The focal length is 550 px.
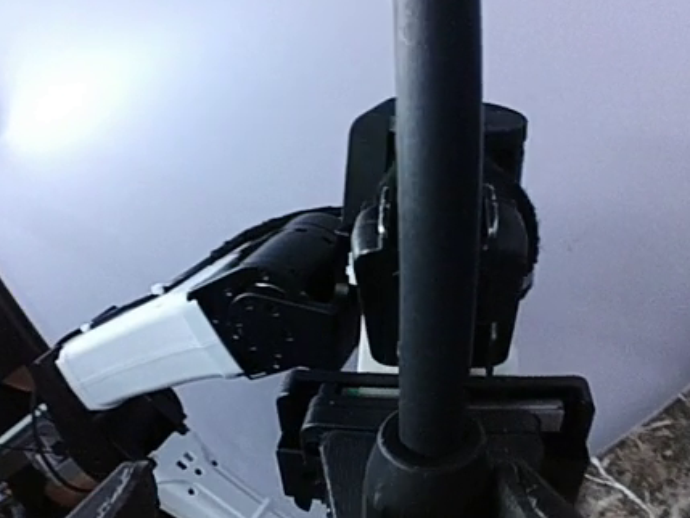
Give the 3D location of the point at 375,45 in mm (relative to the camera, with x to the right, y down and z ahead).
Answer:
(32, -212, 521)

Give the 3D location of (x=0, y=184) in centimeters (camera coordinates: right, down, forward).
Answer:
(-42.1, -8.5, 57.9)

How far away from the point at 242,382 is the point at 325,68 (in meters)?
0.358

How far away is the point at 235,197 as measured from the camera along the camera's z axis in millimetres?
564

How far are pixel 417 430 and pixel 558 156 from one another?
1.675 ft

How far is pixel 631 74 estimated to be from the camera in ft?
1.672

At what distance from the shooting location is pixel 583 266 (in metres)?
0.556

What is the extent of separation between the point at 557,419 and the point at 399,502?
89mm

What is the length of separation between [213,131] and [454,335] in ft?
1.686

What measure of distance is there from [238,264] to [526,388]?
0.156 meters

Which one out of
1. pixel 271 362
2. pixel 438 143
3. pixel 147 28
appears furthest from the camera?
pixel 147 28

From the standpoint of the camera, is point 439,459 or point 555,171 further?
point 555,171

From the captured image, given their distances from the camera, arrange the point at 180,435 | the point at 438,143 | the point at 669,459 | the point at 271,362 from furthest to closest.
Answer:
the point at 669,459
the point at 180,435
the point at 271,362
the point at 438,143

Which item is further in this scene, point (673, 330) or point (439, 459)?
point (673, 330)

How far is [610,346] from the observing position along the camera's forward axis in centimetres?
57.2

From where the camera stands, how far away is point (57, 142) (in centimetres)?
56.3

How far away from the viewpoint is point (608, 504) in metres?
0.478

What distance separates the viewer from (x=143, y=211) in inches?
22.63

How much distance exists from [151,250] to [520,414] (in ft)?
1.660

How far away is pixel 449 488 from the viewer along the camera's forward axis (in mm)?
87

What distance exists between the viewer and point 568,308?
567 millimetres

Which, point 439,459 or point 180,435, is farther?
point 180,435

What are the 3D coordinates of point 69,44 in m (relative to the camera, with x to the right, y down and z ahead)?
(-0.311, -0.239, 0.536)
